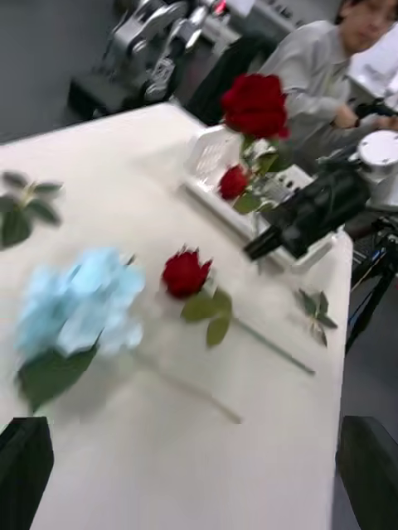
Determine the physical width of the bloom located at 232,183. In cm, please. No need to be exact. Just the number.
7
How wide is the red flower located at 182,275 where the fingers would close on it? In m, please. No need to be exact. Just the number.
0.06
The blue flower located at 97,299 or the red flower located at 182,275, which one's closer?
blue flower
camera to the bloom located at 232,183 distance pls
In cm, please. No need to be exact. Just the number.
73
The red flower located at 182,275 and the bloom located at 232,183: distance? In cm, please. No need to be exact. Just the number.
33
